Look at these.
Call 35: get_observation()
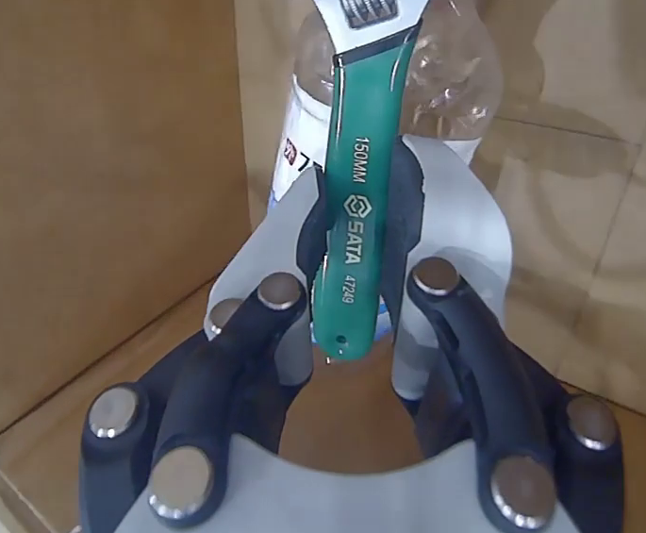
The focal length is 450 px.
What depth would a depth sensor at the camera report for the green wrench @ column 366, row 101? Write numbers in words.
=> Ten centimetres
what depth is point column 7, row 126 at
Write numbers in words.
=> Fifteen centimetres
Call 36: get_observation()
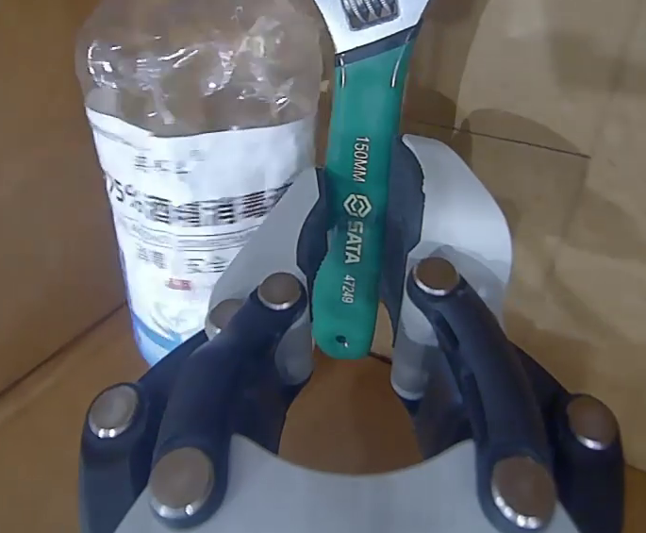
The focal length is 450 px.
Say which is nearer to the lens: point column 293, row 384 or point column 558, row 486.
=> Point column 558, row 486
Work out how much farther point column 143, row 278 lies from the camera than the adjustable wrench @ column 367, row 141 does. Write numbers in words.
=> Three centimetres
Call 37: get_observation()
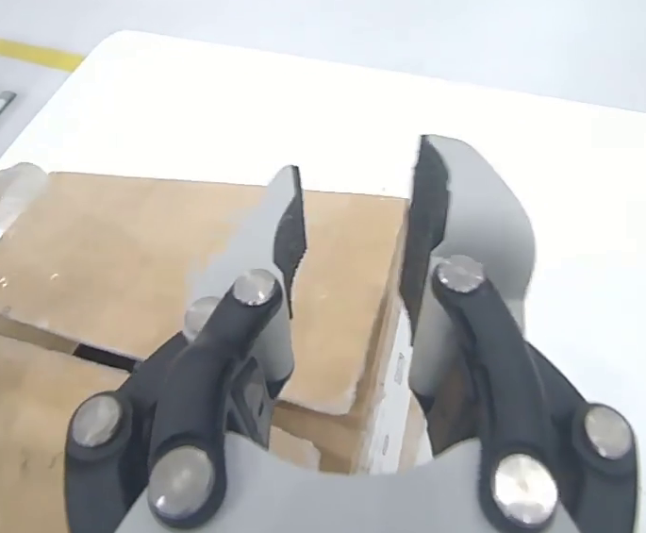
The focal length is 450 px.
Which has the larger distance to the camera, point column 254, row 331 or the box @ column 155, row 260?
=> The box @ column 155, row 260
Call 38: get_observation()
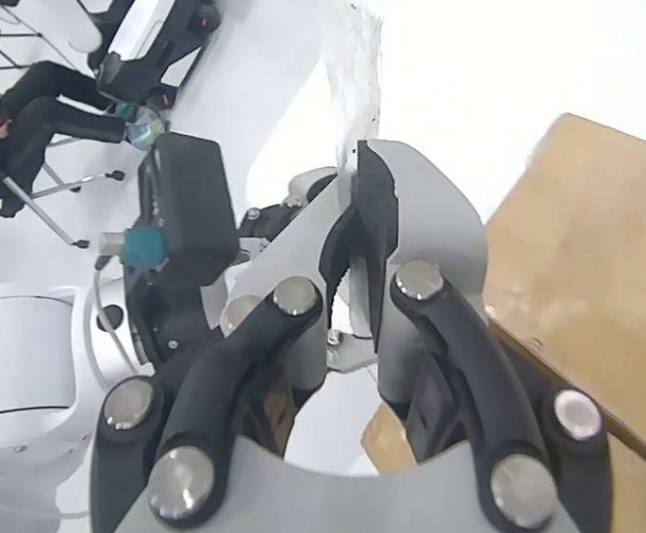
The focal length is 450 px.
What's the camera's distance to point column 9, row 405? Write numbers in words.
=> Twenty-six centimetres
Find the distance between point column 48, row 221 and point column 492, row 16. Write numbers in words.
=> Two hundred sixty-six centimetres
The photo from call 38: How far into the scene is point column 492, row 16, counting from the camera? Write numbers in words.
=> Forty-three centimetres
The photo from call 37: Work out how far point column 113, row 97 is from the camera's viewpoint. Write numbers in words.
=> Sixty-seven centimetres
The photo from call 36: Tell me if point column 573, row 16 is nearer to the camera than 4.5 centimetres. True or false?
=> False
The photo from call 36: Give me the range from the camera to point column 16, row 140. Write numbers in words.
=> Sixteen centimetres
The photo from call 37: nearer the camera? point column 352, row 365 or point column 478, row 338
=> Point column 478, row 338
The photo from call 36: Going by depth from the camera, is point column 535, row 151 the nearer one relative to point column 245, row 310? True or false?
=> False
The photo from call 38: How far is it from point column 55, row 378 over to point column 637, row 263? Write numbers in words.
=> Thirty-one centimetres
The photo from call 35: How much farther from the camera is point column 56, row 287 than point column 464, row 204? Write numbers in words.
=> Nine centimetres
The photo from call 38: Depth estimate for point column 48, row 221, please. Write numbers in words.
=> Two hundred fifty-one centimetres
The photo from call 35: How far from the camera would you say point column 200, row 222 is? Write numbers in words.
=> Twenty-three centimetres
